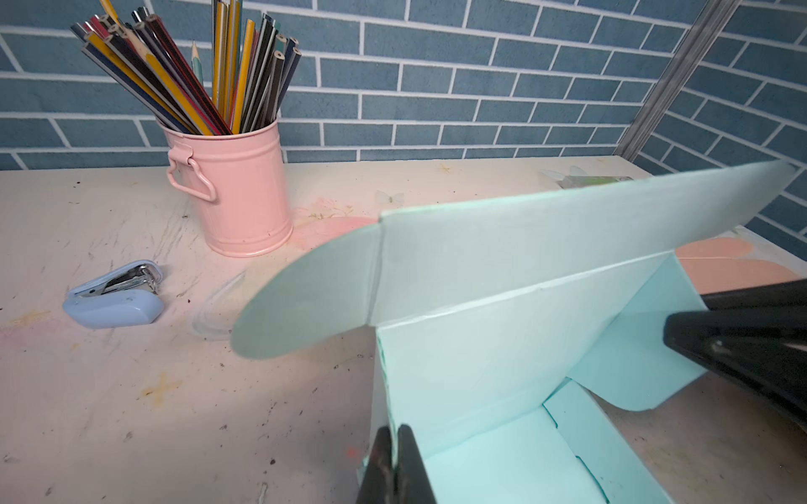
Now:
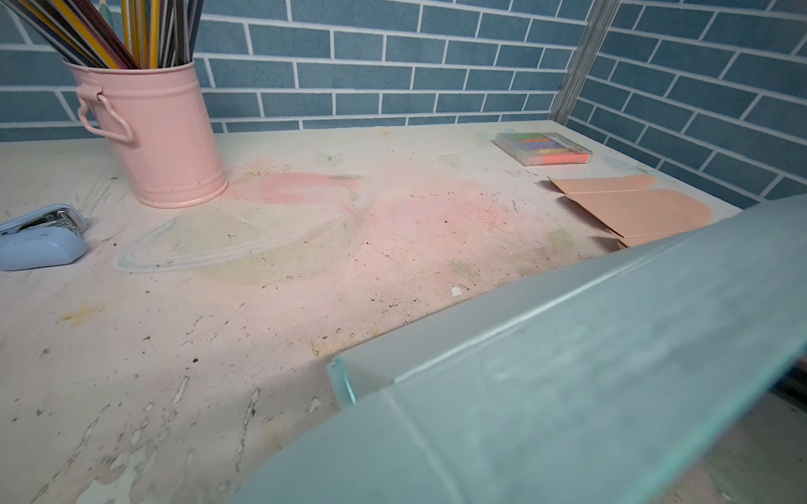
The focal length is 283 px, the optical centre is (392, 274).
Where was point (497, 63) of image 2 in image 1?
[568, 96]
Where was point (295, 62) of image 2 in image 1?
[361, 94]
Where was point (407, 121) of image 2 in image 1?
[465, 153]
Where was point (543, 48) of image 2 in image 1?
[620, 81]
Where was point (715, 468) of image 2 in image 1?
out of view
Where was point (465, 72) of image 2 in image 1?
[533, 105]
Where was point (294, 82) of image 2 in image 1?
[357, 114]
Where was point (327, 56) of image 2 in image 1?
[393, 88]
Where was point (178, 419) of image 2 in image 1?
out of view
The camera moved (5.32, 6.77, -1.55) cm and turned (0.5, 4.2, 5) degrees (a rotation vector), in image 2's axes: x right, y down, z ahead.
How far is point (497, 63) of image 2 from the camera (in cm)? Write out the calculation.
Same point in image 1: (568, 96)
Lens distortion: small, but non-square pixels can throw off triangulation
Depth by eye ≈ 60.7 cm
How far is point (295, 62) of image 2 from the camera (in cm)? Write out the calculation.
Same point in image 1: (361, 94)
Lens distortion: small, but non-square pixels can throw off triangulation
Depth by eye ≈ 46.6 cm
